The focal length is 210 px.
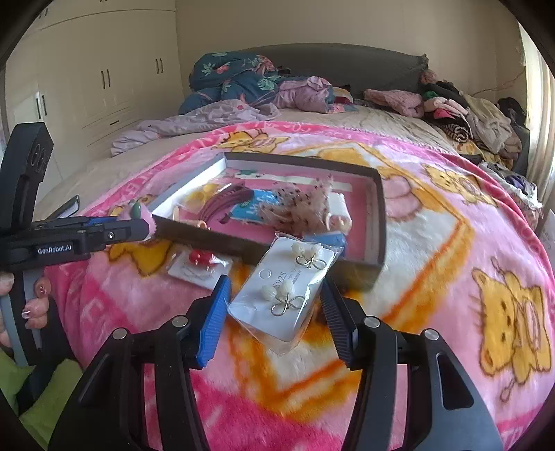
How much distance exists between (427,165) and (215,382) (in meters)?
0.63

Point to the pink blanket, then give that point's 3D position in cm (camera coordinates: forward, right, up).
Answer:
[451,243], at (22.5, 24.8, -2.1)

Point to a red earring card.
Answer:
(199,263)

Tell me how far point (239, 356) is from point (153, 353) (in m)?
0.12

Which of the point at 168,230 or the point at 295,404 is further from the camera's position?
the point at 168,230

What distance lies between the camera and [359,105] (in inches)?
57.07

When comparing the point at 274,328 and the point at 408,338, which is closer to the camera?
the point at 408,338

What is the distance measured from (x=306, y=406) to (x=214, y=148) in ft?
2.02

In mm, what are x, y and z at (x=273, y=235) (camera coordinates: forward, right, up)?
(258, -2, -9)

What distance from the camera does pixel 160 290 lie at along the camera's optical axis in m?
0.21

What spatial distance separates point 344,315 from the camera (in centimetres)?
7.9

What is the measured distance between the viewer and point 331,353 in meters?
0.15

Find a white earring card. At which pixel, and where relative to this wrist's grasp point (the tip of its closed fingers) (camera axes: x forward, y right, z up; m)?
[284,288], offset (-0.017, 0.004, 0.004)

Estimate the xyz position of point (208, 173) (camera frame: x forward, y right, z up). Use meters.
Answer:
(0.383, -0.127, 0.103)

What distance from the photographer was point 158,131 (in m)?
0.90

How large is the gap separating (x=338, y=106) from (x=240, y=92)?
0.60 m

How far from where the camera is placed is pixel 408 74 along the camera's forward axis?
1.24 meters

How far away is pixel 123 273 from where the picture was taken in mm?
223

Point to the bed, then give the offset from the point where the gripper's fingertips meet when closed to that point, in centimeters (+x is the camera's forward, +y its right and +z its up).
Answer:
[378, 120], offset (81.8, 55.7, 61.7)

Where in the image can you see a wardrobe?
(97,86)

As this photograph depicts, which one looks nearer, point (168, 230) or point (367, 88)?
point (168, 230)

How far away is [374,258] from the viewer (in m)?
0.20
